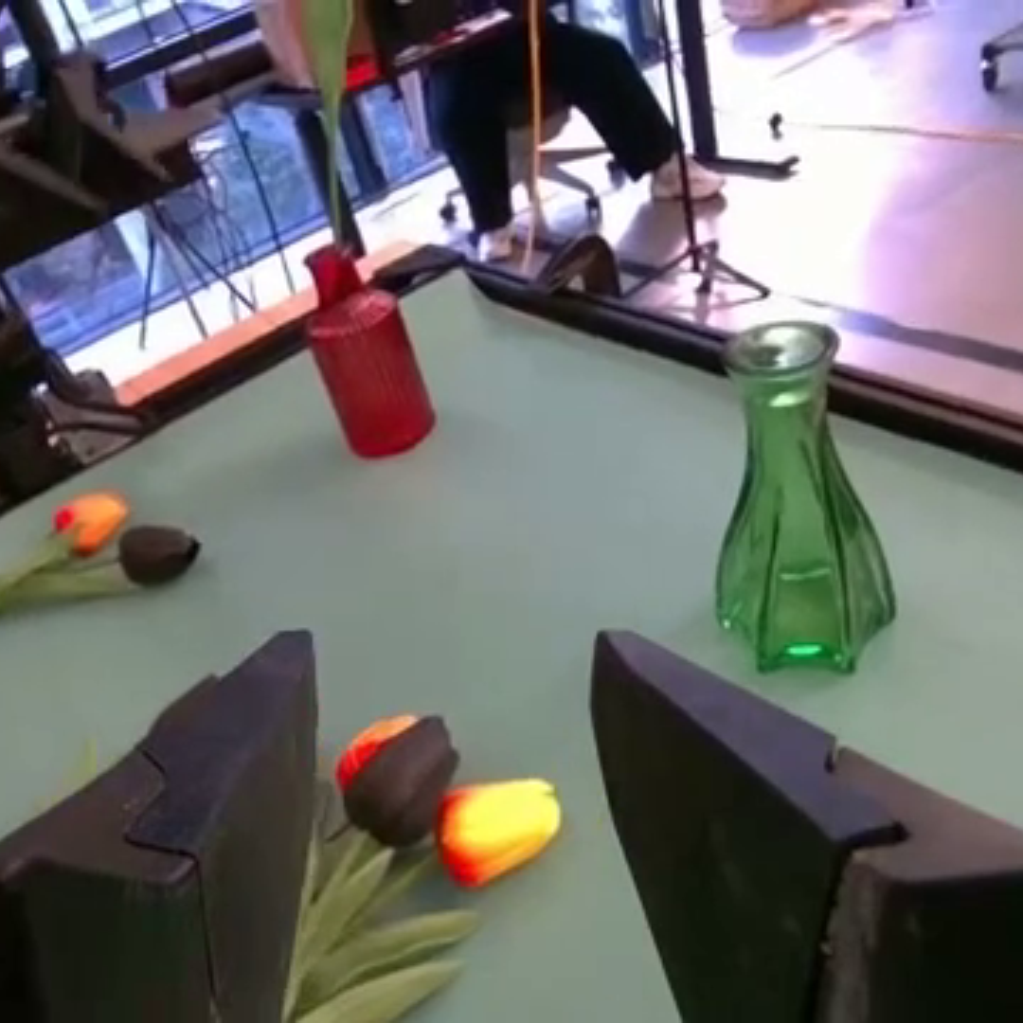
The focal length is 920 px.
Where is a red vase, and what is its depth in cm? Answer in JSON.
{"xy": [359, 339], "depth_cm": 53.8}
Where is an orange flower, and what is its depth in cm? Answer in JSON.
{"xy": [498, 819], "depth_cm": 31.3}
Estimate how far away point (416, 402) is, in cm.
57.2
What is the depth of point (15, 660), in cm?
52.6
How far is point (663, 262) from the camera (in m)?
2.666
